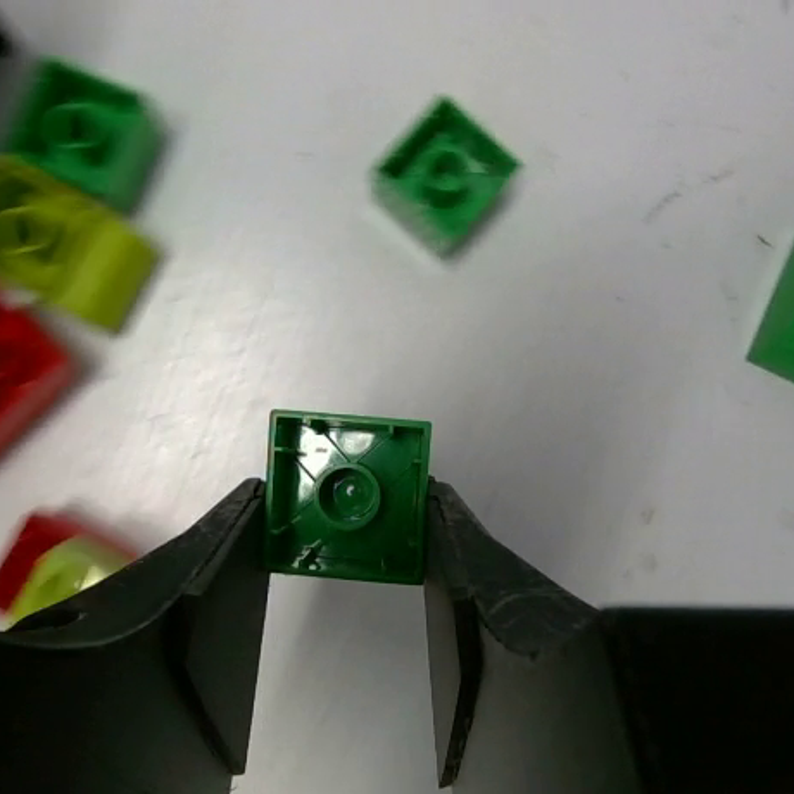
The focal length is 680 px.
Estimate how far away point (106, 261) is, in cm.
19.4
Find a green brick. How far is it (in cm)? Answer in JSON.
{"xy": [344, 475], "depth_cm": 13.3}
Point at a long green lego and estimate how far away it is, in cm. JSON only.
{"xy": [30, 233], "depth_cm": 19.4}
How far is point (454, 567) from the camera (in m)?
0.095
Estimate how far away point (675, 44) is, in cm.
22.7
